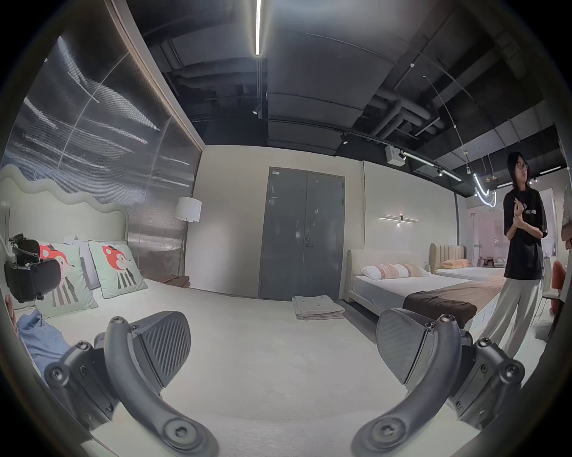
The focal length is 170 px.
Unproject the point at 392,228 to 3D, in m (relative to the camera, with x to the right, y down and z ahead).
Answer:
(2.198, -0.028, 3.045)

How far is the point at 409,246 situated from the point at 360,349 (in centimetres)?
342.2

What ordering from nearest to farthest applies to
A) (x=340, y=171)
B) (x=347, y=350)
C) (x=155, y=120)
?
(x=347, y=350), (x=155, y=120), (x=340, y=171)

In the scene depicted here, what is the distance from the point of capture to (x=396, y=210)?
3091 mm

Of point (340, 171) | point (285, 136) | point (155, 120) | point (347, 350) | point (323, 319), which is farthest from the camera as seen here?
point (340, 171)

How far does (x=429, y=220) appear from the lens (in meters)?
3.16

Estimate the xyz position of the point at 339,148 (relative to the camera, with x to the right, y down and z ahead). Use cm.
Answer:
(110.3, -166.5, 313.5)

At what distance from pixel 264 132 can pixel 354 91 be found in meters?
1.99

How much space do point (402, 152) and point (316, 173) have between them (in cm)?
166.6

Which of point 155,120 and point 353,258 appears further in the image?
point 353,258

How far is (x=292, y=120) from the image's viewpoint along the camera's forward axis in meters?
2.21

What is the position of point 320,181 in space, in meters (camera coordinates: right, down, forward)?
(0.637, -0.882, 3.019)

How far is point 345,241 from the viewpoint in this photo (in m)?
2.95

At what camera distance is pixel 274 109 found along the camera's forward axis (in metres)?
2.02

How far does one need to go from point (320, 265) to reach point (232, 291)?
1600mm

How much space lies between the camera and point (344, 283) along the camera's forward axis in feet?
9.39

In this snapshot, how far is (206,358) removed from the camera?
1.458 ft

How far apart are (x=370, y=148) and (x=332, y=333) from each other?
381.2 cm

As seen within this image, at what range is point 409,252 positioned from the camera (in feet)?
9.46

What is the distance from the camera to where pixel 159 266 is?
1.85 m

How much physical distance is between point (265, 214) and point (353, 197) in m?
1.70

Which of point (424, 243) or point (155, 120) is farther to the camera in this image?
point (424, 243)

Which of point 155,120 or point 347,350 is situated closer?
point 347,350
